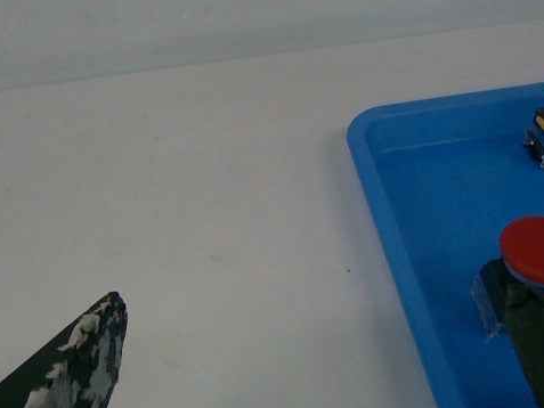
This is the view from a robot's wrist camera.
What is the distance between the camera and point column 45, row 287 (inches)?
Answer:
Estimated at 12 inches.
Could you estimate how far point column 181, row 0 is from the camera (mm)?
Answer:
456 millimetres from the camera.
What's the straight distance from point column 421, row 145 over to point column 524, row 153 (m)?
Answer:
The distance is about 0.08 metres.
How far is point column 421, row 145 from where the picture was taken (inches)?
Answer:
14 inches from the camera.
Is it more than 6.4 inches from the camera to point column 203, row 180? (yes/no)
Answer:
yes
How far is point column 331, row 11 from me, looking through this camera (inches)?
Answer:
Depth: 19 inches.
